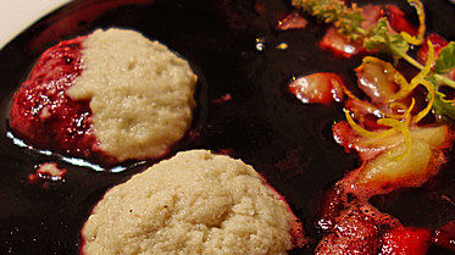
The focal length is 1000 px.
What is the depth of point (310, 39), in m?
0.323
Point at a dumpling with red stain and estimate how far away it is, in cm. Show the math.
Position in the image: (106, 99)
Endpoints: (9, 109), (194, 92)
Size in the image = √((194 − 9)² + (109 − 92)²) = 186 px
Physical size ≈ 5.5 cm
Depth = focal length × physical size / size in the image = 1000 × 5.5 / 186 = 29.6 cm
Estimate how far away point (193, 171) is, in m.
0.268
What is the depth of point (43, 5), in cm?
33.2
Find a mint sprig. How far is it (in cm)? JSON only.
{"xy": [437, 72], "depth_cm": 29.3}
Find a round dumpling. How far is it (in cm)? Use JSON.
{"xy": [187, 238], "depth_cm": 25.8}
